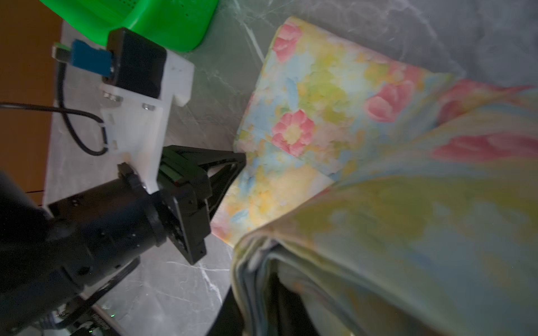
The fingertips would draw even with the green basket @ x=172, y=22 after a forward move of 17 cm.
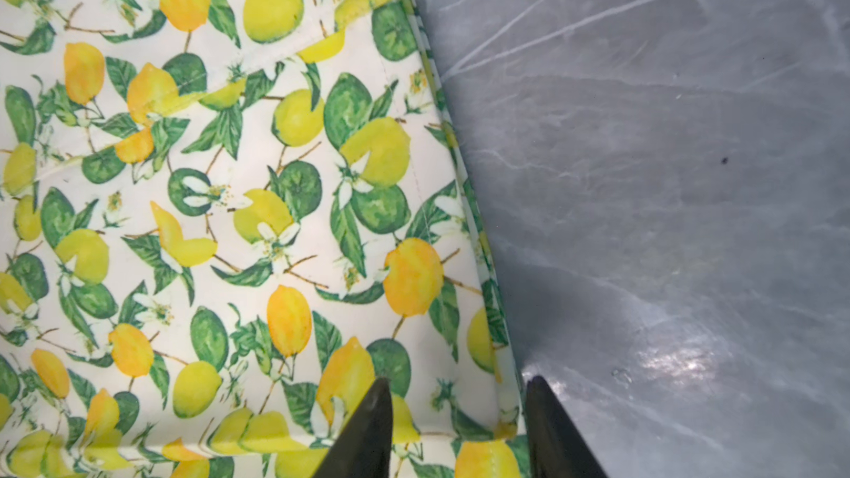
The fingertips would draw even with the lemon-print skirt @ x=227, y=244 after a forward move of 5 cm.
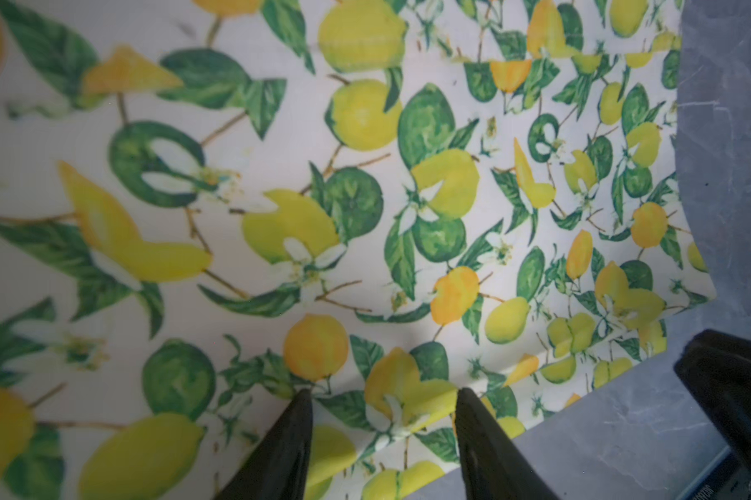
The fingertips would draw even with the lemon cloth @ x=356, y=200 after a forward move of 2 cm.
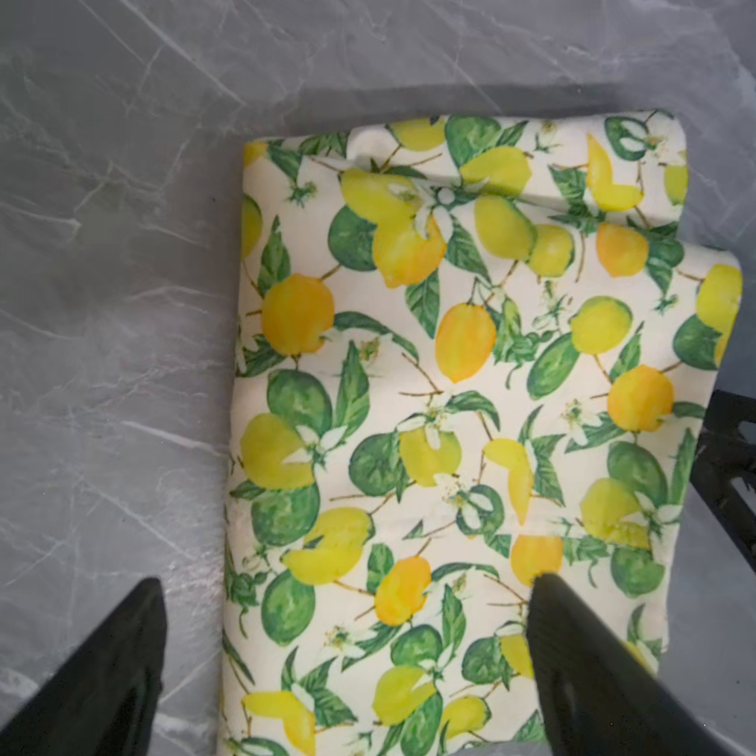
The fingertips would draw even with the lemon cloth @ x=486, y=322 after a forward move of 8 cm.
